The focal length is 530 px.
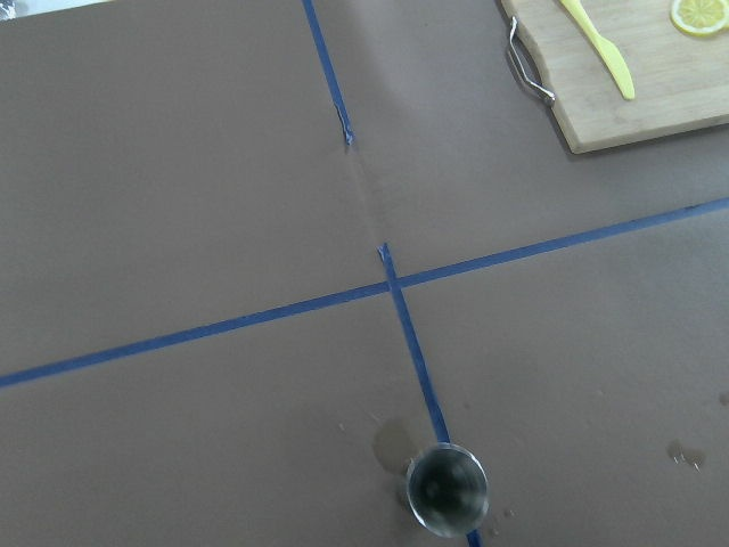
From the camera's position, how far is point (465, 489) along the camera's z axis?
0.32 metres

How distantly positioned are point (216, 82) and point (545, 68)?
0.34 metres

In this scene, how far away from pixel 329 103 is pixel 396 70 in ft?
0.27

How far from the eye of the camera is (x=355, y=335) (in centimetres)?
45.8

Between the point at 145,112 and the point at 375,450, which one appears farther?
the point at 145,112

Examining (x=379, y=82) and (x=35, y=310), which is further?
(x=379, y=82)

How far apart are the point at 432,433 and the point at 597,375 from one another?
0.494 feet

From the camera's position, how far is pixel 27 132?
0.53 metres

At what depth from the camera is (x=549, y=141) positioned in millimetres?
535

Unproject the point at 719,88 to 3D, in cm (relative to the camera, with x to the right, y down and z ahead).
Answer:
(36.6, -19.5, 54.4)

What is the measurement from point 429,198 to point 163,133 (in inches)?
10.74

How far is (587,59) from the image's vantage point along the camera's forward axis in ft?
1.81

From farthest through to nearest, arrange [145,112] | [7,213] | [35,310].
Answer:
[145,112]
[7,213]
[35,310]

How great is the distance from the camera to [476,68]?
1.857ft

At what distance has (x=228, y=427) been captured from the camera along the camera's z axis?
0.43 m

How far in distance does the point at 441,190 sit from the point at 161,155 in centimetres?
27.6

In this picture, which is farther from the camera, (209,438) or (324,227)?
(324,227)

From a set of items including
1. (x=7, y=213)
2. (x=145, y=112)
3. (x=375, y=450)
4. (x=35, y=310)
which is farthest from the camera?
(x=145, y=112)

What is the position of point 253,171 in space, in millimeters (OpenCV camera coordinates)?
(-109, -102, 515)

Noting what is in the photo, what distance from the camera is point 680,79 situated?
0.55m

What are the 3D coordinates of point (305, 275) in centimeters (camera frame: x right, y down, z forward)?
(-5.3, -0.1, 47.7)

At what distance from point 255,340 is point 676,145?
0.46 meters

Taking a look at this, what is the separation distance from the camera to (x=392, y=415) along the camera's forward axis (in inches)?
17.10
